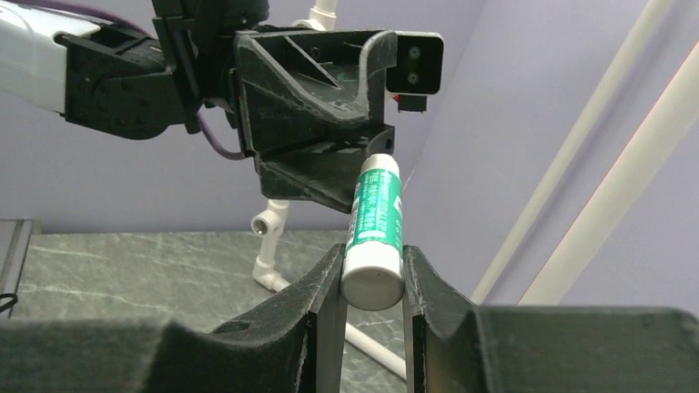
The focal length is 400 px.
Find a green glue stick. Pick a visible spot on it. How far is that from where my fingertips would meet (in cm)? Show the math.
Where the fingertips would meet: at (377, 255), depth ≈ 14.9 cm
Green glue stick: at (375, 227), depth ≈ 13.1 cm
Forward = object depth − fingertip depth = 13.1 − 14.9 = -1.8 cm
Right of the fingertips ≈ 0.0 cm
Down from the fingertips ≈ -1.1 cm
Total distance = √(forward² + right² + down²) = √((-1.8)² + 0.0² + (-1.1)²) = 2.1 cm
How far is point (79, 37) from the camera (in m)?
0.250
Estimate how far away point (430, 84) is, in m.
0.291
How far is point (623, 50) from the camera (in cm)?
55.4
